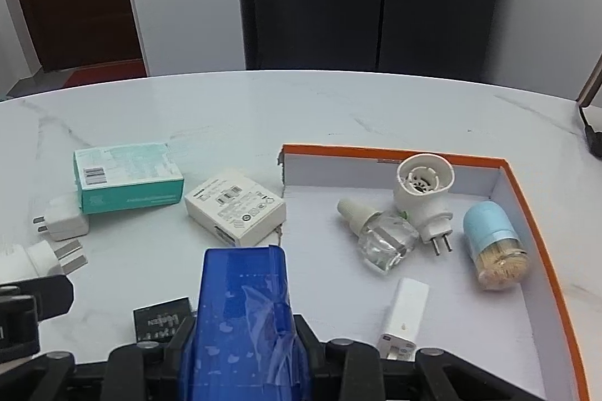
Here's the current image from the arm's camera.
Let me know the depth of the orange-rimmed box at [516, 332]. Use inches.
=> 10.8in
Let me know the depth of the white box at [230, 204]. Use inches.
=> 14.3in
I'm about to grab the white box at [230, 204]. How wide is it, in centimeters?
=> 7.9cm
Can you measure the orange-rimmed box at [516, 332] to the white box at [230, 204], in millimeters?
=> 270mm
